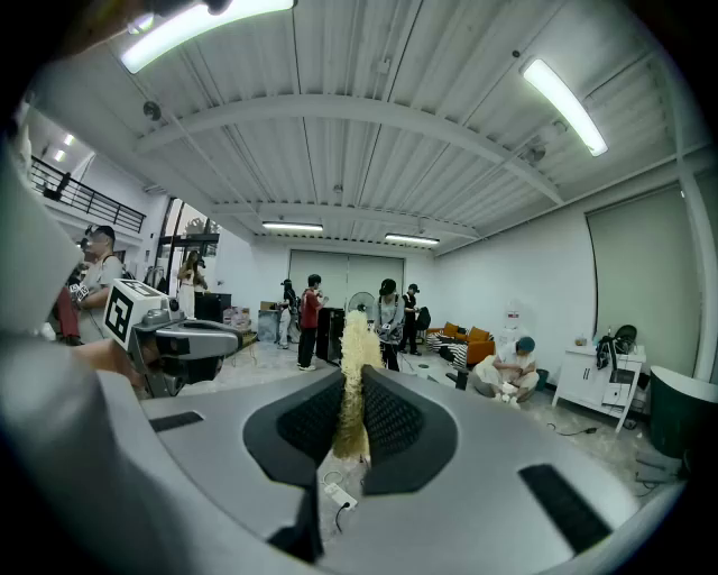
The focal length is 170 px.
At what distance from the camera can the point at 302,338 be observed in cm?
264.5

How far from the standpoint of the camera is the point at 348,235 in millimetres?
4385

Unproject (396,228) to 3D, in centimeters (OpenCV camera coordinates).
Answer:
(85.1, -127.3, 375.7)

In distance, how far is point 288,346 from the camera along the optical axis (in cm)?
368.6

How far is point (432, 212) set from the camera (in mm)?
2841

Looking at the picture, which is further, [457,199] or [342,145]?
[457,199]

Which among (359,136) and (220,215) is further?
(220,215)

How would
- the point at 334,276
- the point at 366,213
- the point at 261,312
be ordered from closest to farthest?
1. the point at 366,213
2. the point at 261,312
3. the point at 334,276

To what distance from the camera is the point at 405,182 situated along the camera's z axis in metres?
2.097

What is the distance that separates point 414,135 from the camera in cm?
130.6

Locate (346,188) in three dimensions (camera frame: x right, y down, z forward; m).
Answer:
(-0.204, -1.415, 2.306)

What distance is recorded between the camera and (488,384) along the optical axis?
5.720 ft

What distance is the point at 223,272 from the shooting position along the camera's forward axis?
416.2cm

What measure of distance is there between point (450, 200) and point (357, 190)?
4.906 ft

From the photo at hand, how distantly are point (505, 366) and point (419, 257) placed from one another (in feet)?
12.900

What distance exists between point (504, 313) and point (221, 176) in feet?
15.846

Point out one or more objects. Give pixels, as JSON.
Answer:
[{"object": "fuzzy yellow scrubber", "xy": [359, 336]}]

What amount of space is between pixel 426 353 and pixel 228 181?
16.822ft
